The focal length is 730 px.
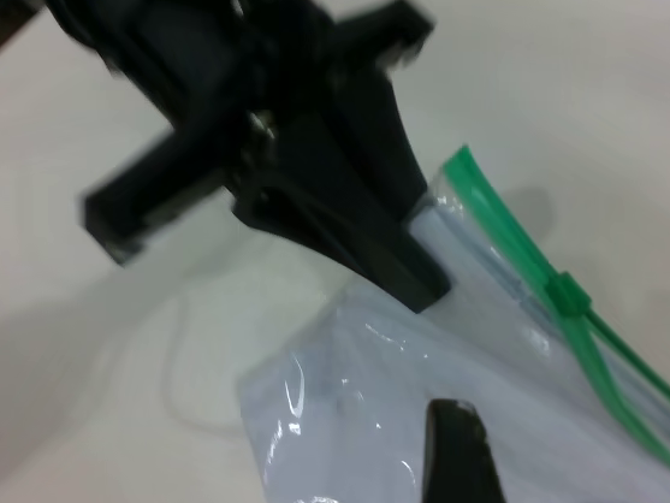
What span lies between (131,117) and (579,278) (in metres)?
0.324

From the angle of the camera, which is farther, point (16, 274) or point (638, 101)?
point (16, 274)

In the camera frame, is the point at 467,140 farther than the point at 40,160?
No

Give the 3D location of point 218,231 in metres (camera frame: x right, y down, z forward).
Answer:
(-0.068, -0.012, 0.424)

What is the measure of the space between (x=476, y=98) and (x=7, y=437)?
320mm

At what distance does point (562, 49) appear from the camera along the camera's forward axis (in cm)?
39.9

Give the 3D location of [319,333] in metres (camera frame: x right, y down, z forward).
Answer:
(-0.008, 0.041, 0.365)

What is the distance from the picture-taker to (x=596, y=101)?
0.374 m

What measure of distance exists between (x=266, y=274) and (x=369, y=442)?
0.111 m

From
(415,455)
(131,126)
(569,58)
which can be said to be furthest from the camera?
(131,126)

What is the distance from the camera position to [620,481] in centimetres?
28.6

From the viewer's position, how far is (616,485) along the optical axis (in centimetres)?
28.6

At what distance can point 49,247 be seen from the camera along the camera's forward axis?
471 millimetres

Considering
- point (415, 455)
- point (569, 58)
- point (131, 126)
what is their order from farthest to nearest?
point (131, 126) → point (569, 58) → point (415, 455)

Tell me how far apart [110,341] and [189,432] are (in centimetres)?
8.3

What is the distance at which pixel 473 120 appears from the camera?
0.394 m

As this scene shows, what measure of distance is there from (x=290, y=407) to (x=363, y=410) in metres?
0.038

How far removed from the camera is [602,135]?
362 mm

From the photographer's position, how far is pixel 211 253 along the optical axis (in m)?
0.418

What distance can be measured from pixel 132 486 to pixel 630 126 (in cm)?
29.9

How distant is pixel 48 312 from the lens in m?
0.442

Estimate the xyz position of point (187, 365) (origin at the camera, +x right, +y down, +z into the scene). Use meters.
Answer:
(-0.078, 0.060, 0.385)

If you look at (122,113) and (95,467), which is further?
(122,113)
